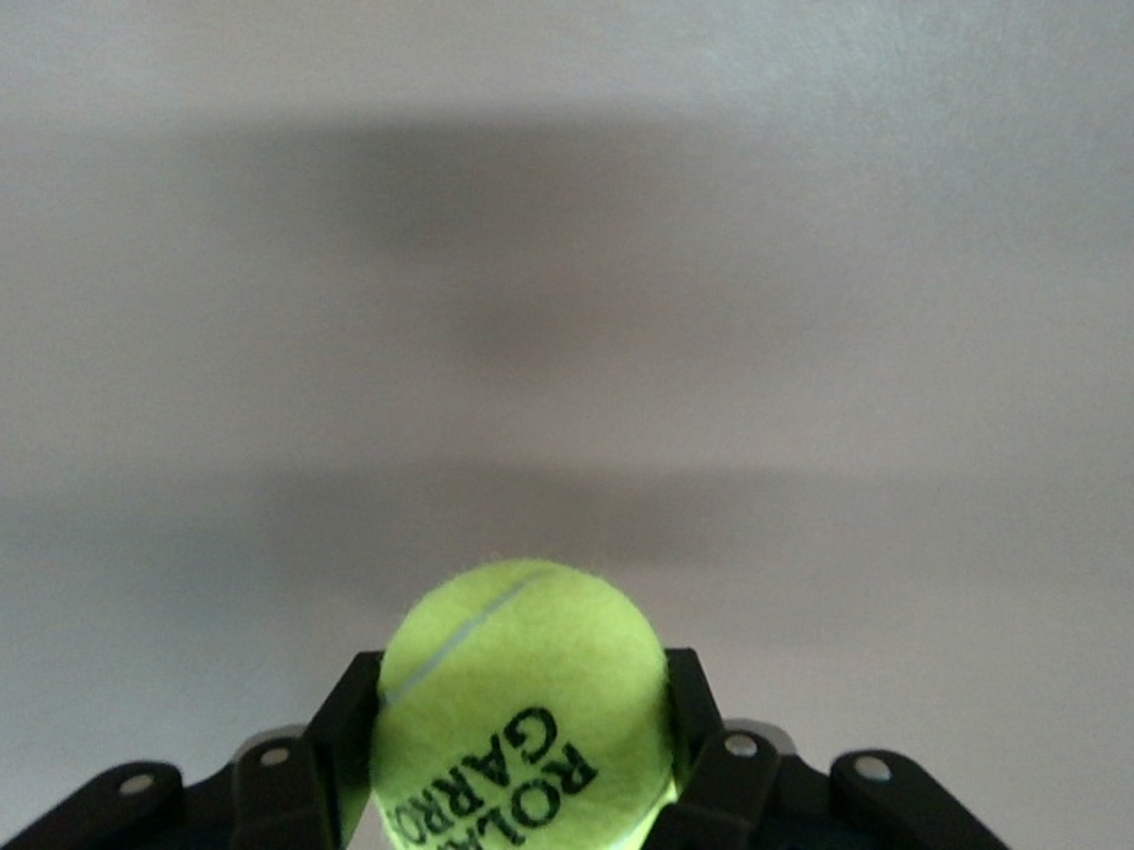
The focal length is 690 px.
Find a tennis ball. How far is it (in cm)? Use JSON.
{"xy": [521, 726], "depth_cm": 11.9}
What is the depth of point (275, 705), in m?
0.273
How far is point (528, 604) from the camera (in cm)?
13.3
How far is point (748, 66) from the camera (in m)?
0.166
